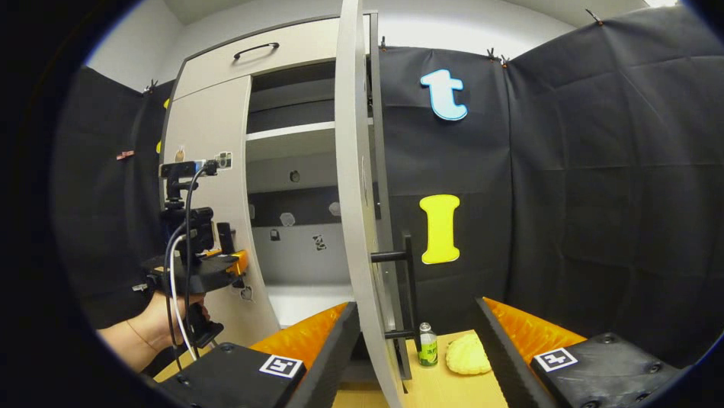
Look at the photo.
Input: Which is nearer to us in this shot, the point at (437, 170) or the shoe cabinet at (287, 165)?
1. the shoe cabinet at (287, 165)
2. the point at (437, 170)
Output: 1. the shoe cabinet at (287, 165)
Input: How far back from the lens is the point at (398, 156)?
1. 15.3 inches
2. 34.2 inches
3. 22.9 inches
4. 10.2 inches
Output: 2. 34.2 inches
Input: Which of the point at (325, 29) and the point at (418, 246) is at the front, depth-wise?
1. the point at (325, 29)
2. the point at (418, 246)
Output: 1. the point at (325, 29)
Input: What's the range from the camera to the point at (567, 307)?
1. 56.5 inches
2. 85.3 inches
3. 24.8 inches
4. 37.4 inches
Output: 3. 24.8 inches
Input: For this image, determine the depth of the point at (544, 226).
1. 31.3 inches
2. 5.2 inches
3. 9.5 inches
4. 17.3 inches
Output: 1. 31.3 inches
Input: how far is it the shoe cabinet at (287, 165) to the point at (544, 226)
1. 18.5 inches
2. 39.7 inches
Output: 2. 39.7 inches
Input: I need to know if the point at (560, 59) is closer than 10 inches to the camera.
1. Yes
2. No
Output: 2. No
